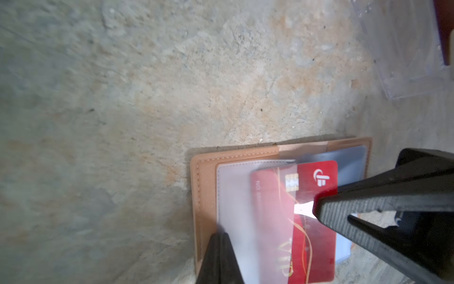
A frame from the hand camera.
<question>which way from the red card seen at [297, 243] is the gripper in the image, left or right? Answer in JSON.</question>
<answer>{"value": "left"}</answer>
<question>The tan card holder seen at [205, 163] is the destination. Which way should the red card seen at [297, 243] be pushed: left or right? Answer in JSON.</question>
<answer>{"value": "left"}</answer>
<question>To bring the red card seen at [297, 243] over to the tan card holder seen at [205, 163], does the robot need to move it down or up in the image? Answer in JSON.</question>
<answer>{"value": "up"}</answer>
